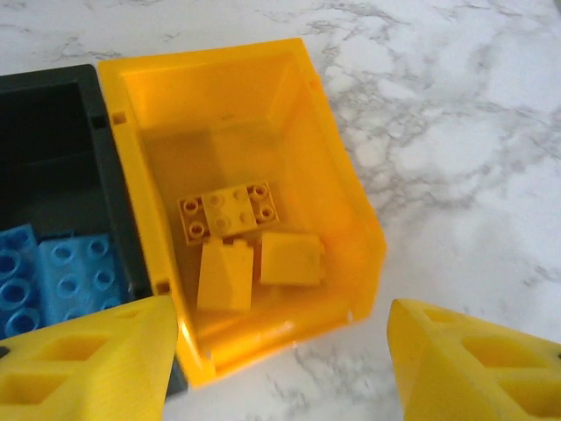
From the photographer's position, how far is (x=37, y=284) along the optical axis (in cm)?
17.4

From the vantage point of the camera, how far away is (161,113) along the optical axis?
0.736 ft

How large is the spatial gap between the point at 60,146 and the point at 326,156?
172mm

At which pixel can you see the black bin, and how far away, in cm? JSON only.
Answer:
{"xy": [53, 123], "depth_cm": 19.6}

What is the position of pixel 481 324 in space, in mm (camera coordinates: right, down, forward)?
(45, 25, 75)

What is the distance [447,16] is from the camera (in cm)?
35.8

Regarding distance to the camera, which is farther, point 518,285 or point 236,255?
point 518,285

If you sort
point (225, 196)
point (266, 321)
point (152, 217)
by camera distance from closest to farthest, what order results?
point (152, 217) → point (266, 321) → point (225, 196)

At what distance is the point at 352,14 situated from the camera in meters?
0.330

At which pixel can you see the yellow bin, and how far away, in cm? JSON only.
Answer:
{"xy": [351, 219], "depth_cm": 20.0}

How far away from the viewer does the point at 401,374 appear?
8.7cm

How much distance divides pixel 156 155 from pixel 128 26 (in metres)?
0.117

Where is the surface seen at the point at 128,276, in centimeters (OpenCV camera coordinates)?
(-6.9, 3.1, 15.6)

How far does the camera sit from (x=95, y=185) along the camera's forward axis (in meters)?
0.235

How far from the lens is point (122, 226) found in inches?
6.35

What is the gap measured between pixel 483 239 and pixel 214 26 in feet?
0.973

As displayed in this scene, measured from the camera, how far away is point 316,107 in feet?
0.665

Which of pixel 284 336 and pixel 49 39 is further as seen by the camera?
pixel 49 39

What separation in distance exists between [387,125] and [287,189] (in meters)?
0.115
